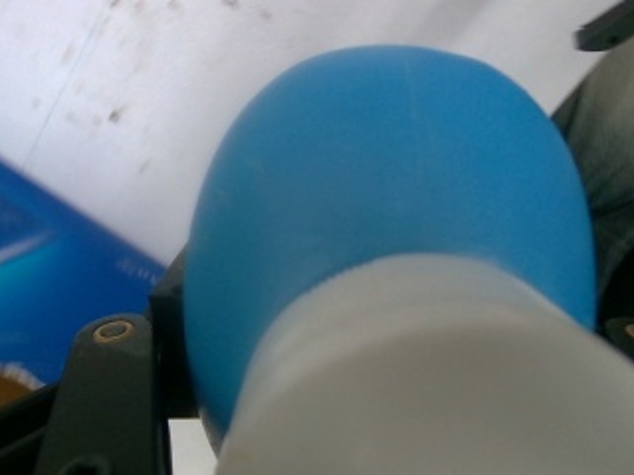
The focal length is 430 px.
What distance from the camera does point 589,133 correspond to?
42.9 cm

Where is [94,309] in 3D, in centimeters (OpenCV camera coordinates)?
(-13.9, 4.5, 26.4)

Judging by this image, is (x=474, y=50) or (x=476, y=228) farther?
(x=474, y=50)

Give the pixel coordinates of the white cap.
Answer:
(470, 377)

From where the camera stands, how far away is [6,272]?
247 millimetres

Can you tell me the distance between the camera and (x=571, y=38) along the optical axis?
0.983 feet

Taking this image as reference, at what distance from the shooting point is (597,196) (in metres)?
0.472

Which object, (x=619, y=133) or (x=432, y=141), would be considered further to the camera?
(x=619, y=133)

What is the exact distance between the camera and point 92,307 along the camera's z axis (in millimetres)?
265

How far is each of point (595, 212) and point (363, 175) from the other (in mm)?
506

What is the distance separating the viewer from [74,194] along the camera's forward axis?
33.1cm

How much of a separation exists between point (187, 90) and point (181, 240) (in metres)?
0.116

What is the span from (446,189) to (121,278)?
11.03 inches

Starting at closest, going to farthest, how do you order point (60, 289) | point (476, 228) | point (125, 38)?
point (476, 228), point (60, 289), point (125, 38)

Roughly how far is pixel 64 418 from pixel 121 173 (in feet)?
0.956

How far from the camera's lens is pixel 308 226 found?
82 mm

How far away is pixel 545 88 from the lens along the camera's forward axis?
12.20 inches

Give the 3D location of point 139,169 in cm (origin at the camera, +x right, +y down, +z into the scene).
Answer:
(-13.6, -5.2, 32.5)
